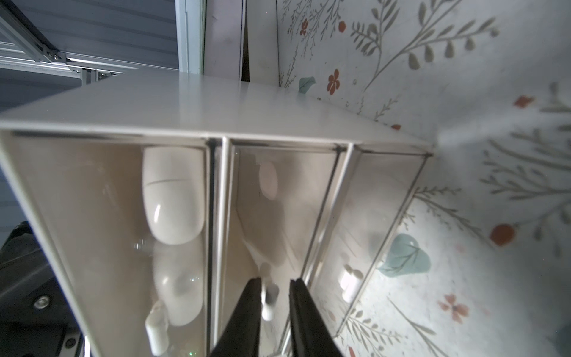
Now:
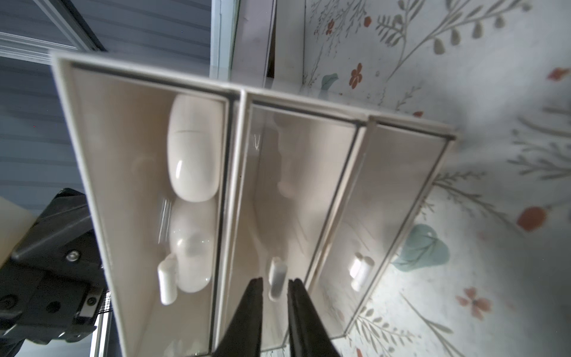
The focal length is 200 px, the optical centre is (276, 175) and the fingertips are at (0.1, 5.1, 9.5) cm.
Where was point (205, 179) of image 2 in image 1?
[189, 223]
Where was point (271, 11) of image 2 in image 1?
[242, 8]
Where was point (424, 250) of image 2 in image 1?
[407, 258]
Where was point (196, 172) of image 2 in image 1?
[178, 219]
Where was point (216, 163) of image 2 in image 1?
[199, 205]
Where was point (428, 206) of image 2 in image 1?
[410, 217]
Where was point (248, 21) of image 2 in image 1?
[217, 20]
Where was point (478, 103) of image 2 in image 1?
[452, 122]
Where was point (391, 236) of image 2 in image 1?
[377, 245]
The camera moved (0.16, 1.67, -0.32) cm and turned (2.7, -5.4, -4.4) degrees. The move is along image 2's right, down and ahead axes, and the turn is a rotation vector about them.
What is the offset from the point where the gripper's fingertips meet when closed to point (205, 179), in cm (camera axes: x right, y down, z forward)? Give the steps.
Match in image 1: (189, 223)
Lens distortion: small
Corrected for the turn = (189, 223) rotated by (-2.7, 5.4, 4.4) degrees = (206, 225)
Disparity in y = 225 - 179 = 46 px
Pixels from centre = 225 - 175 = 50 px
Depth = (focal length * move down - pixels from centre * move ahead) / disparity = (200 * 1.67 - 50 * (-0.32)) / 46 = (334 - (-16)) / 46 = 350 / 46 = 7.6 cm
Right of the camera = (x - centre x) * depth / focal length = (205 - 276) * 7.6 / 200 = -2.7 cm
Down from the camera = (y - centre y) * depth / focal length = (179 - 175) * 7.6 / 200 = 0.2 cm
Offset = (right, down, depth) - fingertips = (-2.7, 0.2, 7.6) - (0.1, 5.1, 9.5) = (-2.8, -4.9, -1.9) cm
Between the fingers? no
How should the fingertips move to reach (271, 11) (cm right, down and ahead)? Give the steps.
Match in image 1: (242, 8)
Lens distortion: small
Corrected for the turn = (242, 8) rotated by (-2.7, 5.4, 4.4) degrees = (274, 23)
Disparity in y = 23 - 11 = 12 px
Pixels from centre = 23 - 175 = -152 px
Depth = (focal length * move down - pixels from centre * move ahead) / disparity = (200 * 1.67 - (-152) * (-0.32)) / 12 = (334 - 48.64) / 12 = 285.36 / 12 = 23.8 cm
Right of the camera: about -0.6 cm
Down from the camera: about -18.1 cm
Offset = (right, down, depth) - fingertips = (-0.6, -18.1, 23.8) - (0.1, 5.1, 9.5) = (-0.7, -23.2, 14.3) cm
Between the fingers? no
